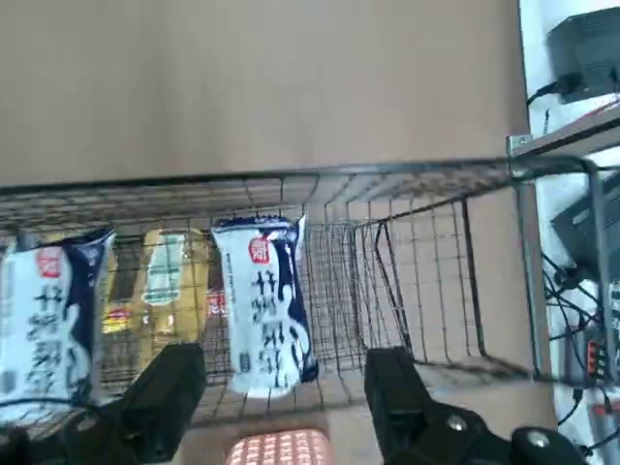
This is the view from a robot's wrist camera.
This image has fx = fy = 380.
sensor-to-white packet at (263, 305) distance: 19.0 cm
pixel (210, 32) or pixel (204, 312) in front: pixel (204, 312)
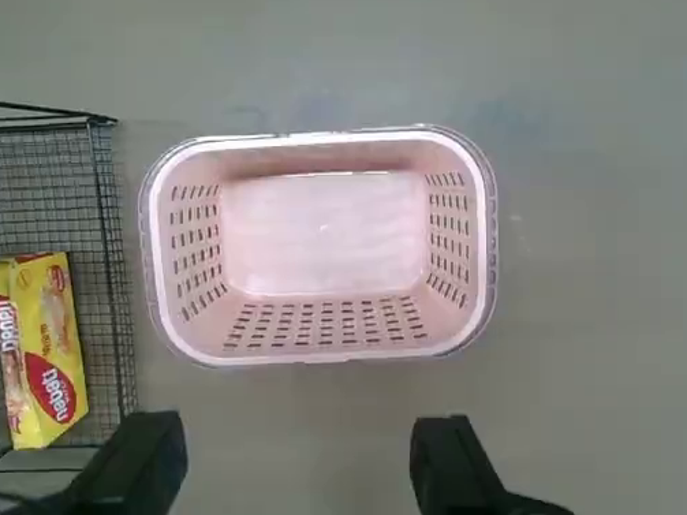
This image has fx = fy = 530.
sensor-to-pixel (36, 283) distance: 55.6 cm
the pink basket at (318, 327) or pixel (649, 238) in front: the pink basket at (318, 327)
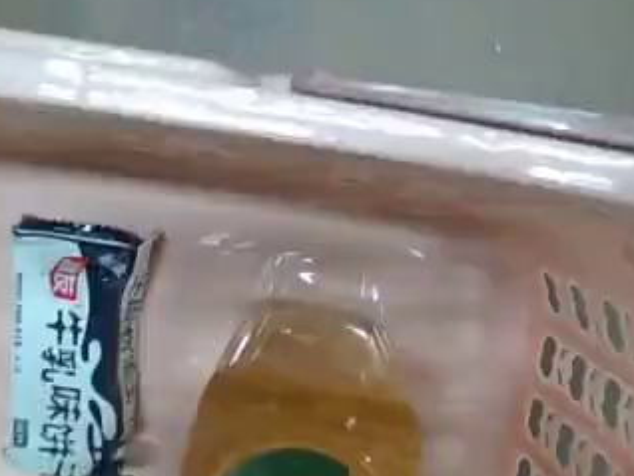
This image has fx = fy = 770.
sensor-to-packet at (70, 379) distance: 26.2 cm
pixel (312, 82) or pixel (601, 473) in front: pixel (312, 82)
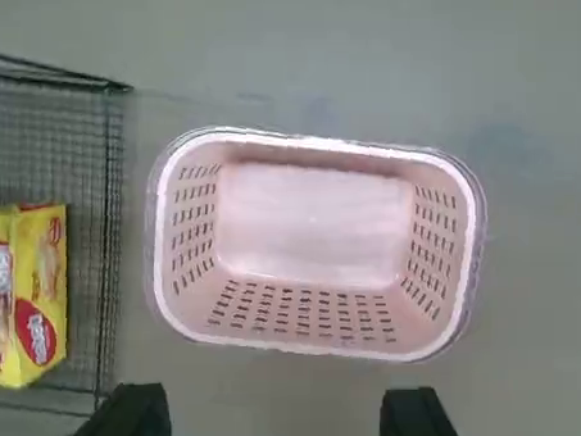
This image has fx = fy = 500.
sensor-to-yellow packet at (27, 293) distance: 56.3 cm
